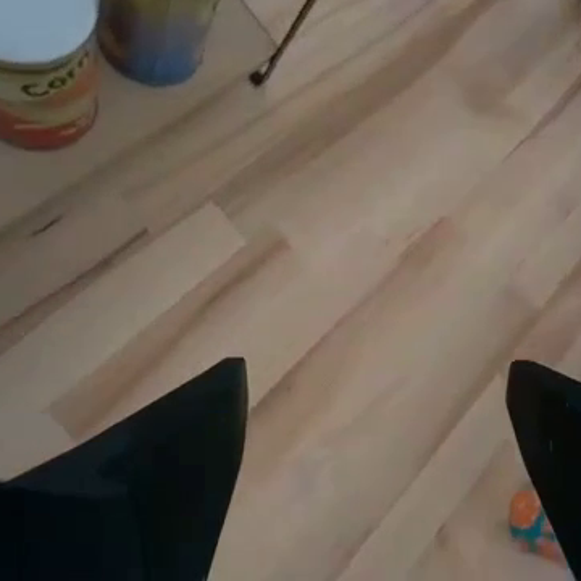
the carried can at pixel <152, 31> lateral position vs fingertips (cm) = left: 11
Fingers up or down in cam image for the carried can at pixel <152, 31> = up
the carried can at pixel <152, 31> depth along approach from the fingertips (cm) = 22
